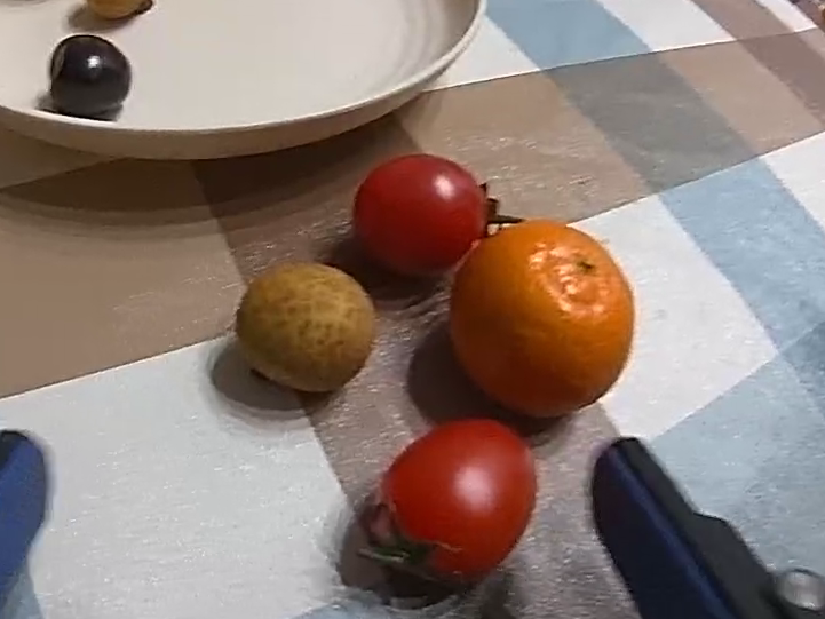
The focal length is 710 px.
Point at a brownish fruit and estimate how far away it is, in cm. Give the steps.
Location: (306, 326)
Edges: (244, 295), (369, 358)
Size in pixels = sqrt((369 - 244)**2 + (358 - 295)**2) = 140 px
Real size ~ 2.7 cm
Distance = focal length * real size / size in pixels = 710 * 2.7 / 140 = 13.7 cm
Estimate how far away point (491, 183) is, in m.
0.20
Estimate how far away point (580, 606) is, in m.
0.12
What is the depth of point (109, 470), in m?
0.13
